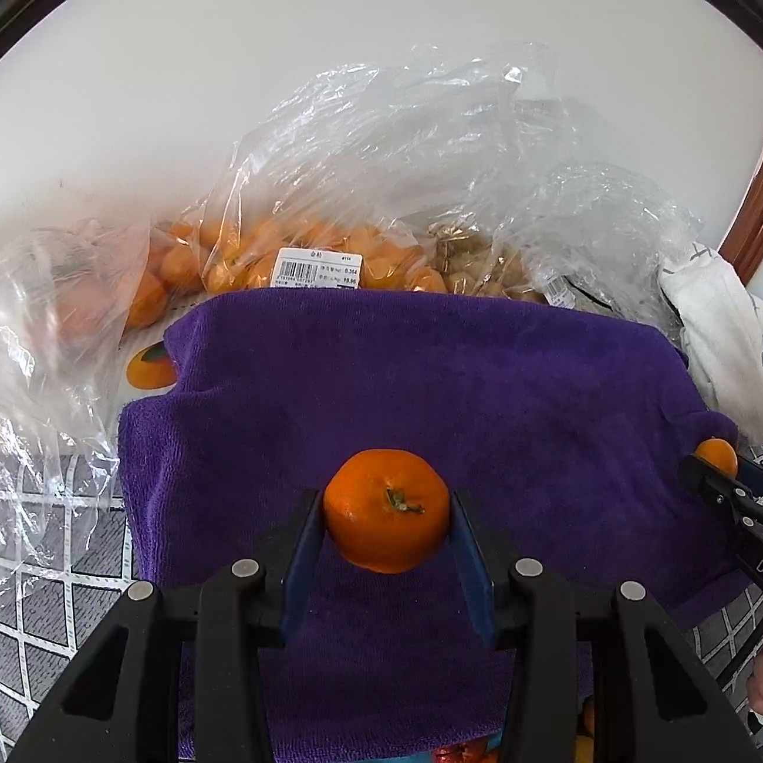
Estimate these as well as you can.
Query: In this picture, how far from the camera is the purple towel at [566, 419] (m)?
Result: That's 0.203 m.
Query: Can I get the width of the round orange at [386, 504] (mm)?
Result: Probably around 37 mm.
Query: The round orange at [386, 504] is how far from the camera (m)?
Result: Around 0.101 m.
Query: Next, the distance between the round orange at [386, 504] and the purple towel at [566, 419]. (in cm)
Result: 15.3 cm
